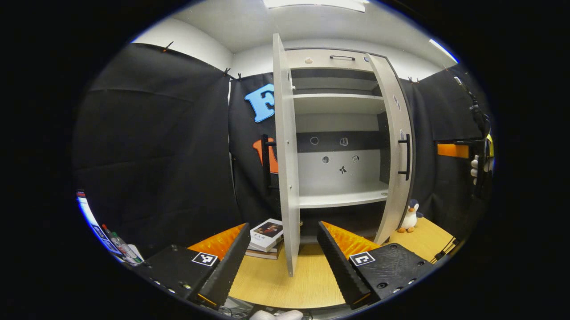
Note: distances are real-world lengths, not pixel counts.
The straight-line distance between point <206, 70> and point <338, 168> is 43.9in.
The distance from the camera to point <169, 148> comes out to 21.7in.
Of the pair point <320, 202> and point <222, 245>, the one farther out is point <320, 202>.
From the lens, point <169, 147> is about 21.8in away.
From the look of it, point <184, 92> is 22.5in from the camera.
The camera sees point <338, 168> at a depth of 27.5in.
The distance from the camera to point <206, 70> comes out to 26.4in.
